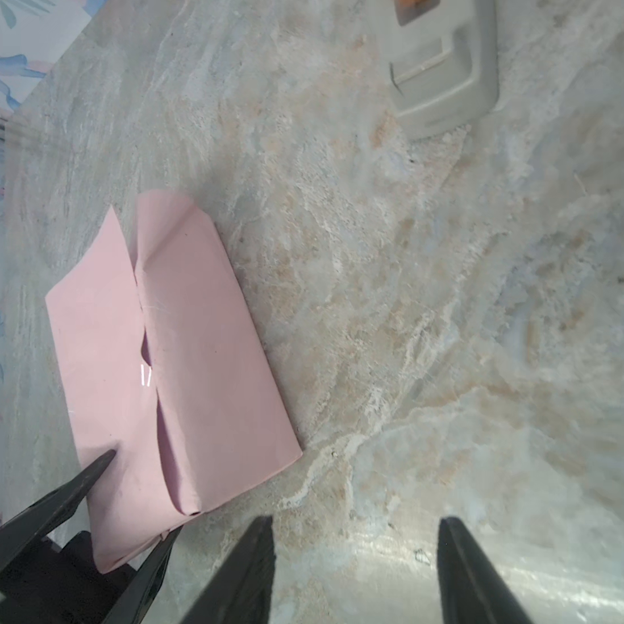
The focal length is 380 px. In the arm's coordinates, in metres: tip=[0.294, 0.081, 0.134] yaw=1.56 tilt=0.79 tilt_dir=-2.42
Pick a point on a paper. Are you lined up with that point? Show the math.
Paper: pixel (189, 414)
Going straight down, the gripper lands at: (351, 538)
Gap right in the picture ~ -0.144 m
Gap up in the picture ~ 0.011 m
Picture right, in the arm's axes = (cos(yaw), sin(yaw)) = (cos(1.56), sin(1.56)) = (0.011, 1.000)
Picture up, in the arm's axes = (-sin(yaw), cos(yaw)) = (-1.000, 0.011)
Move = gap right * picture right + gap up * picture up = -0.144 * (0.011, 1.000) + 0.011 * (-1.000, 0.011) = (-0.013, -0.144) m
New position = tip + move = (0.294, 0.081) + (-0.013, -0.144) = (0.281, -0.063) m
Distance to move = sqrt((-0.013)**2 + (-0.144)**2) = 0.145 m
Lined up (within 0.02 m)? 0.145 >= 0.02, so no
